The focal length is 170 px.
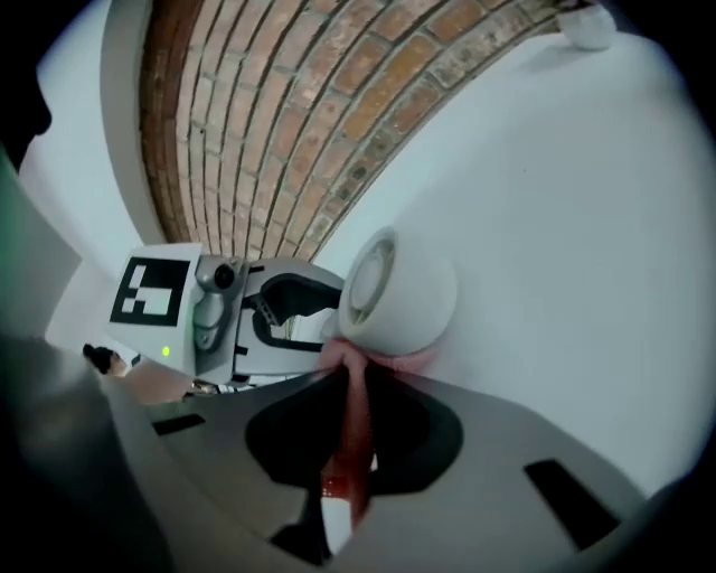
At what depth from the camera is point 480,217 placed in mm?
91

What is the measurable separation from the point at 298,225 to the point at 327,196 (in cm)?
13.7

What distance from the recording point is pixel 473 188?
10.3 centimetres

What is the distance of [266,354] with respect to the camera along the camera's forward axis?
0.353ft

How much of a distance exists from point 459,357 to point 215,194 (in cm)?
63.8

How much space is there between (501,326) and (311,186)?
1.404 ft

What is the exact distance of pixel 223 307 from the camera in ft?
0.34

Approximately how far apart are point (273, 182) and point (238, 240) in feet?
0.99

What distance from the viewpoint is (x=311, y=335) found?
11.38 inches

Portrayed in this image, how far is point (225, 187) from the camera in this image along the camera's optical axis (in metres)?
0.36

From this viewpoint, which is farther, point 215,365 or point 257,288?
point 257,288

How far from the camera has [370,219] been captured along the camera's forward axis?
0.26 metres

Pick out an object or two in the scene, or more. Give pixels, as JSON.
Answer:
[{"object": "pink cloth", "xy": [349, 425]}]

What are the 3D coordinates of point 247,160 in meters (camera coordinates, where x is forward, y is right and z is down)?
(0.309, -0.262, -0.288)

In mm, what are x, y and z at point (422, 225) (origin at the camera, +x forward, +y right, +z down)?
(142, 58, -50)

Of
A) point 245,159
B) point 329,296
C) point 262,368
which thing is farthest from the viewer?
point 245,159

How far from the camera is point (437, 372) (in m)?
0.08

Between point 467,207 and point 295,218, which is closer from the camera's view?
point 467,207
